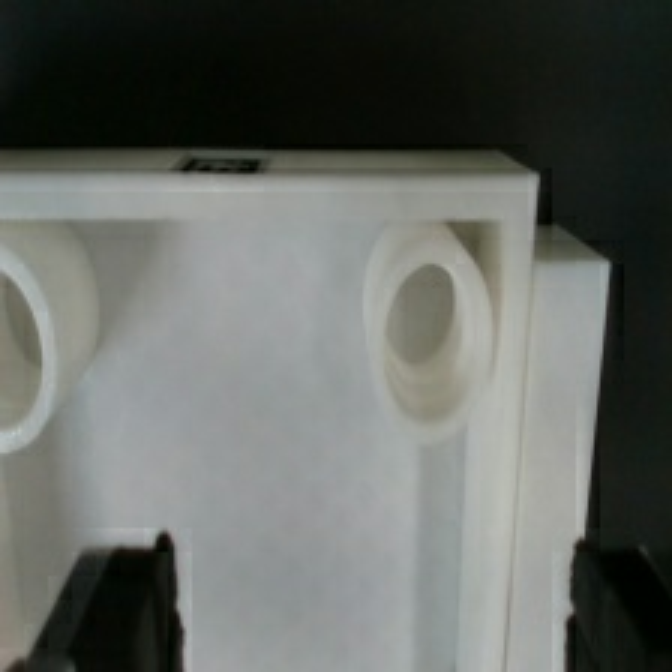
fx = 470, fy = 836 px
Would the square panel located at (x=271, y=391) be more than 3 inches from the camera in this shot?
Yes.

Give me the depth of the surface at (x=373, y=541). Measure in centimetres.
Around 16.9 centimetres.

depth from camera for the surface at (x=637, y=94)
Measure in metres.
It's about 0.147 metres away.

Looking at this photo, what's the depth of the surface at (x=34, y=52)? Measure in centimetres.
Roughly 13.8 centimetres.

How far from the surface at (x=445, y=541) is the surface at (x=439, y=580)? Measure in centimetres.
0.9 centimetres or so.

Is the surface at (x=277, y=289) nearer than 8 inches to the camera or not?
Yes.

